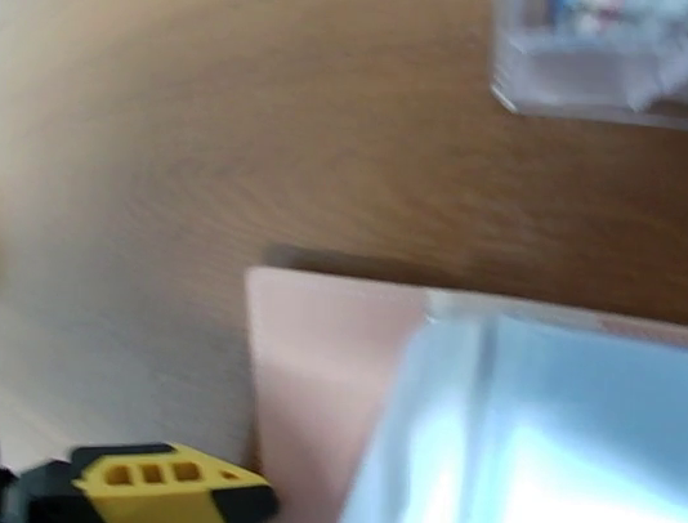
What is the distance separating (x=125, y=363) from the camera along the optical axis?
0.760 feet

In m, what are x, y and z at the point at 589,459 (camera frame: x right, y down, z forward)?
(0.059, 0.047, 0.115)

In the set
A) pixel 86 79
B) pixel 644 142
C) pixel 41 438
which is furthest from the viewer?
pixel 41 438

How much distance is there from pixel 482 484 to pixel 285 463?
75mm

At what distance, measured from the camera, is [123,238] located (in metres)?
0.224

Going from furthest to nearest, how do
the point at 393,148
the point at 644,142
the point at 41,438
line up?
the point at 41,438 → the point at 393,148 → the point at 644,142

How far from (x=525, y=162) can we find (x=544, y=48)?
2.9 cm

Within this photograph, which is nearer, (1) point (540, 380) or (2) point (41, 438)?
(1) point (540, 380)

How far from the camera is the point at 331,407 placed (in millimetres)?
163

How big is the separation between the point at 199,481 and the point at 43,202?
0.648ft

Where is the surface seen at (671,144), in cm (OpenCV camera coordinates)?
(7.3, -2.7, 10.3)

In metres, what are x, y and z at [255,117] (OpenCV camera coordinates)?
(-0.029, -0.047, 0.173)

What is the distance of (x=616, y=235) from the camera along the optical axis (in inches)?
4.44

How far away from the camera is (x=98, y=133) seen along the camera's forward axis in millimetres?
232

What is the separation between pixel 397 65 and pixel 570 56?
0.159 ft

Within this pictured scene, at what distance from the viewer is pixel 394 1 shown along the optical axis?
0.140 m

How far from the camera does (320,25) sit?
15.5 centimetres

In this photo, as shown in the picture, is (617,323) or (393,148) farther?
(393,148)

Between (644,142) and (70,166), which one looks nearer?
(644,142)

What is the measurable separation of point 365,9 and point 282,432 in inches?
5.39

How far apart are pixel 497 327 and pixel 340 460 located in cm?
7.0

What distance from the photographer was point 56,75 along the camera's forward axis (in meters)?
0.260

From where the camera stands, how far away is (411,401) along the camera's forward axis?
0.139 meters
